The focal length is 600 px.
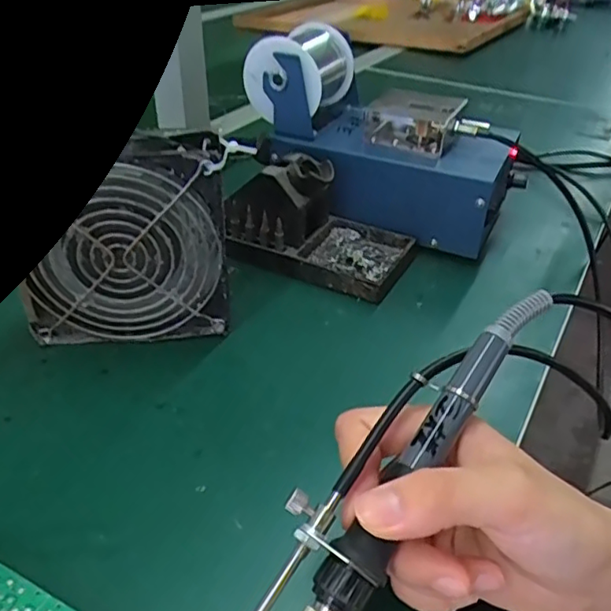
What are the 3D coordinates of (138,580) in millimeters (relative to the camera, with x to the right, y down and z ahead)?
(-71, 116, 254)

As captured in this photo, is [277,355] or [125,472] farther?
[277,355]

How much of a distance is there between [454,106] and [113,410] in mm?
332

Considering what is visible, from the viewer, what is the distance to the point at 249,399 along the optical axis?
346 mm

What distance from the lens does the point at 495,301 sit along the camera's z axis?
0.423 metres

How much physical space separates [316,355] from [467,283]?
0.134m

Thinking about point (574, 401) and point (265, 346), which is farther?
point (574, 401)

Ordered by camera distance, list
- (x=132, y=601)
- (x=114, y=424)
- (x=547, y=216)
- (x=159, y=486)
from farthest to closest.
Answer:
1. (x=547, y=216)
2. (x=114, y=424)
3. (x=159, y=486)
4. (x=132, y=601)

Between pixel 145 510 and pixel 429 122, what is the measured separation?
343 millimetres

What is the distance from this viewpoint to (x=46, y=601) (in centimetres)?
22.9

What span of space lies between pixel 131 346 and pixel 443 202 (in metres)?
0.243

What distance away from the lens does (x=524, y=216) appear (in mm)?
531

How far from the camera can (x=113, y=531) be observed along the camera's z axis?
272mm

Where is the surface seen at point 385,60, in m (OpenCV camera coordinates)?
(0.140, -0.429, 1.052)

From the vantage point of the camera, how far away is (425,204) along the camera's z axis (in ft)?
1.475

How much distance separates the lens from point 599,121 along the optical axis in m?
0.754

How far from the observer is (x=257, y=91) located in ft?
1.551

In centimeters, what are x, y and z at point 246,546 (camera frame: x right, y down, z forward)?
(-2.6, 10.7, 26.8)

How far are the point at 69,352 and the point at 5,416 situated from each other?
5.5 cm

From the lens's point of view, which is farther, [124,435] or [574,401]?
[574,401]

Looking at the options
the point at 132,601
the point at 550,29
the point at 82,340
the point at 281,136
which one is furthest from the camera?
the point at 550,29

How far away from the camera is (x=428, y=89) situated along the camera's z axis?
877 mm

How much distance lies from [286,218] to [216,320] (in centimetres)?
9.8
